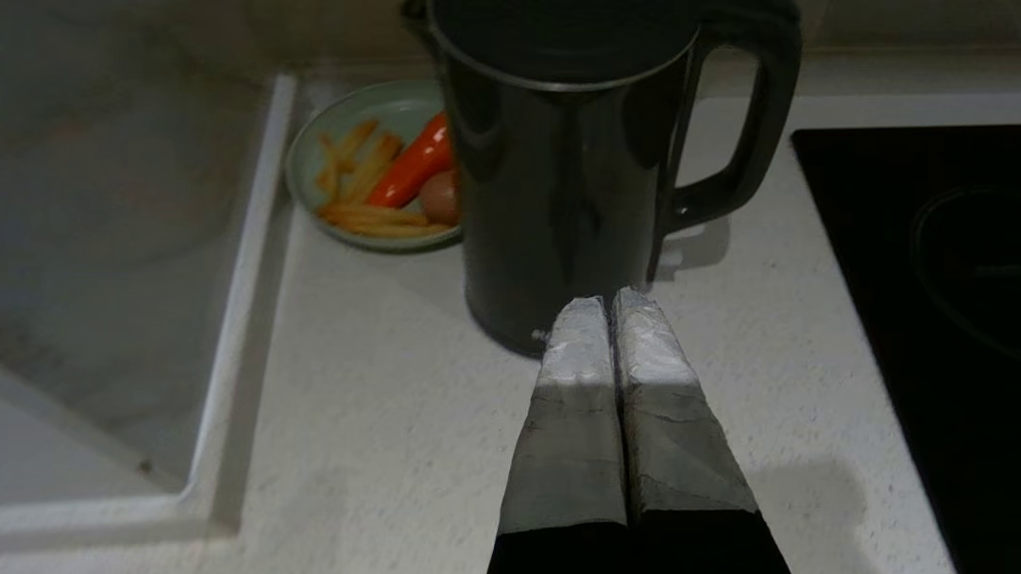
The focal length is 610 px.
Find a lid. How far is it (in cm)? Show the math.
Pixel: (553, 43)
Edges: (442, 44), (690, 44)
Size in the image = 690 − 442 = 248 px
Real size ≈ 10.6 cm
Depth = focal length × real size ÷ size in the image = 610 × 10.6 ÷ 248 = 26.1 cm
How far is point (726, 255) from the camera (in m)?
0.528
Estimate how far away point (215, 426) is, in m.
0.389
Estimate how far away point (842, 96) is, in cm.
62.4
